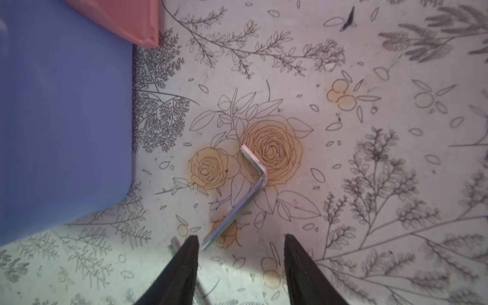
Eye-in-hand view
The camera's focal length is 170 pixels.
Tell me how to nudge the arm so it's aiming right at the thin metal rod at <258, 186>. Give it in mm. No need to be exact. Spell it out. Twelve millimetres to the right and twenty millimetres up.
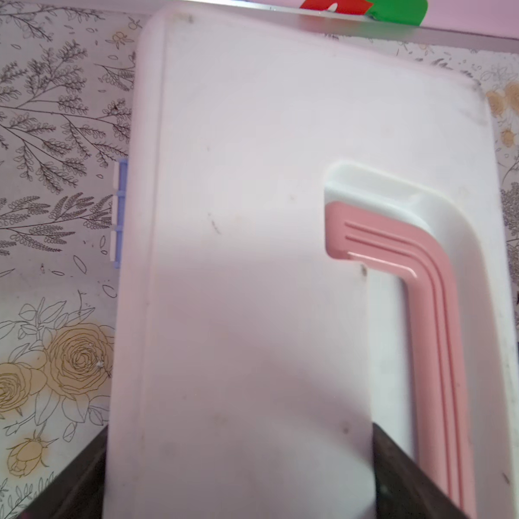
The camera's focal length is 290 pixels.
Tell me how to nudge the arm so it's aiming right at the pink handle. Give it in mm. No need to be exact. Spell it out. Forty-five millimetres to the right and fifty-two millimetres up.
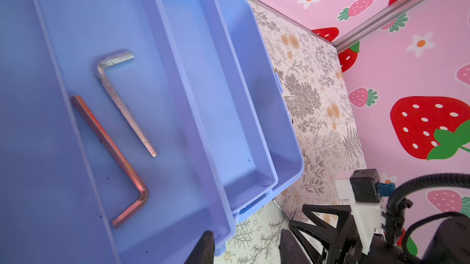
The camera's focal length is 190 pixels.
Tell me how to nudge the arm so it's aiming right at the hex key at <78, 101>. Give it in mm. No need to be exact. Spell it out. One hundred twelve millimetres to the left and fifty millimetres up.
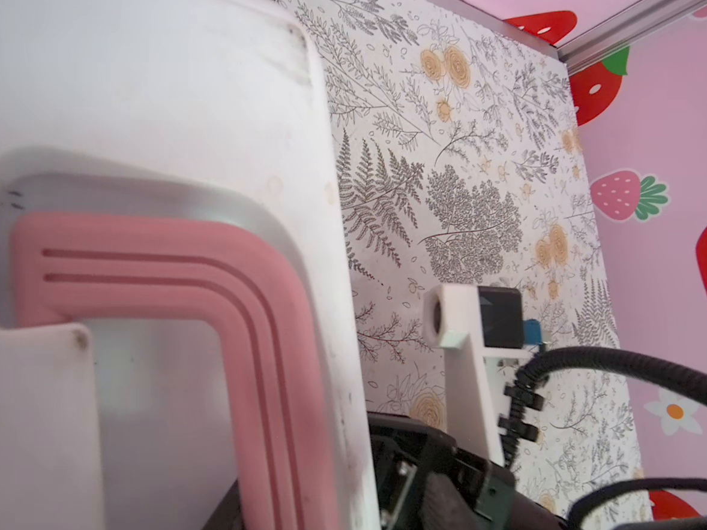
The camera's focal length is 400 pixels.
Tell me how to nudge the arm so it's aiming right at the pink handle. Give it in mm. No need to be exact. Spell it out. Forty-five millimetres to the left and fifty-five millimetres up.
